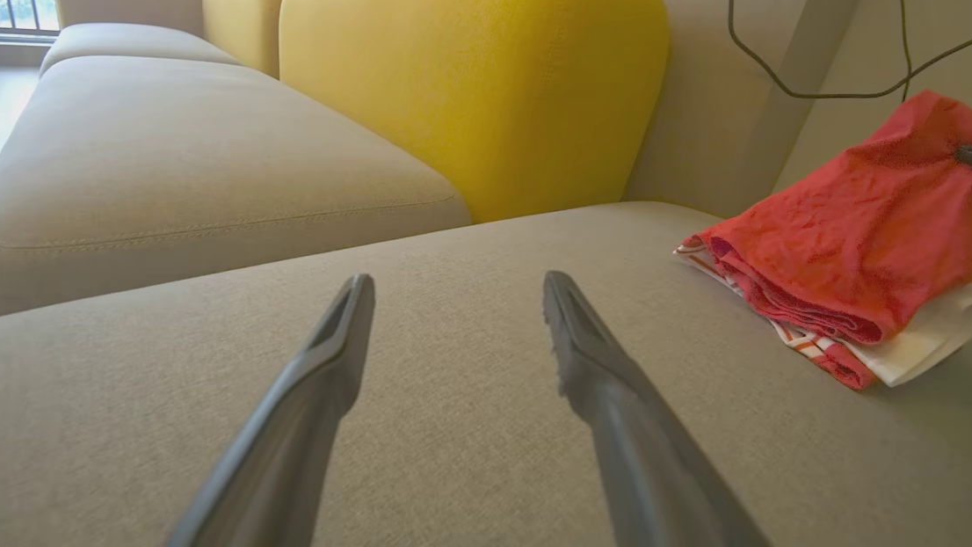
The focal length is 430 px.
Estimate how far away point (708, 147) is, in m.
0.687
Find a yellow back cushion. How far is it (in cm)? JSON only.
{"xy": [463, 72], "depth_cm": 67.0}
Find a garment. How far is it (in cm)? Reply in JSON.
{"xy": [859, 240], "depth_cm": 31.0}
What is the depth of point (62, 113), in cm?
61.3
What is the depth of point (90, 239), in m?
0.372
